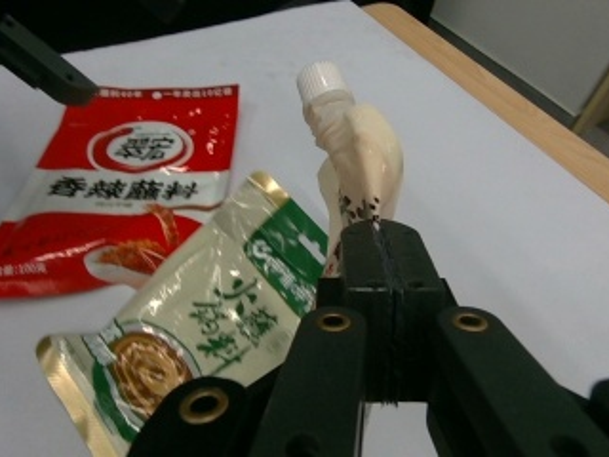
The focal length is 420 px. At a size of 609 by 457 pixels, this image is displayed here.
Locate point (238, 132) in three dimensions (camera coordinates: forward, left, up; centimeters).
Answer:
(39.1, 6.0, 8.9)

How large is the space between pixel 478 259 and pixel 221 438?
0.30 m

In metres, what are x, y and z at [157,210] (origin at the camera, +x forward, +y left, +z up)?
(0.310, 0.106, 0.013)

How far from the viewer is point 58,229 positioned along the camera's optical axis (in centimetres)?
29.2

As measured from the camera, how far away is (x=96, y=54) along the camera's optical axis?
0.46 metres

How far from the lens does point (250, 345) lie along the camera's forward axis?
25.6 centimetres

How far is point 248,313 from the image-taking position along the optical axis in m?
0.27

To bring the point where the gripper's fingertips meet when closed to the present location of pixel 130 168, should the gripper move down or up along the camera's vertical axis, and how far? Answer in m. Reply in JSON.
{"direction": "up", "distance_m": 0.056}

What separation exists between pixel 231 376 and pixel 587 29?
4.789ft

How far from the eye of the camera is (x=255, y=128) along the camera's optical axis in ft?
1.29

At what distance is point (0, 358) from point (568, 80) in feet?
5.15

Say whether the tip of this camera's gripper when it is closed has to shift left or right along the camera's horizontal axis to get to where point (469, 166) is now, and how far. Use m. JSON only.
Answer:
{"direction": "right", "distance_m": 0.135}

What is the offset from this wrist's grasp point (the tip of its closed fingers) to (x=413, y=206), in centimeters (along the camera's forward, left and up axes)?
(23.0, -7.4, 2.5)

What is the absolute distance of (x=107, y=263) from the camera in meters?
0.28

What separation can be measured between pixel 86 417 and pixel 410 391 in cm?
21.9

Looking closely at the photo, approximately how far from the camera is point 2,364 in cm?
25.7

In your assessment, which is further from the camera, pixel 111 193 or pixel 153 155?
pixel 153 155

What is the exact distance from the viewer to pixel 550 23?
1248 millimetres

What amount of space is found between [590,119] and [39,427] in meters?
1.62

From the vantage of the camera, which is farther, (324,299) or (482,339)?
(324,299)

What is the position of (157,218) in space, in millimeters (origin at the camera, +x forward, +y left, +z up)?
(301, 103, 7)

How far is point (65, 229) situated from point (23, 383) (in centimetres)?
9.7

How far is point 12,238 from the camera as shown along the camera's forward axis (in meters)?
0.30

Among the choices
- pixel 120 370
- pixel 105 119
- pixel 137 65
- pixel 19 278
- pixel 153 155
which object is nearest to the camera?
pixel 120 370

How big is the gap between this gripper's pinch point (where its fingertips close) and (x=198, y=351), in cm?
16.8

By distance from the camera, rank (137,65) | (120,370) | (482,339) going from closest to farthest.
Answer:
(482,339) < (120,370) < (137,65)
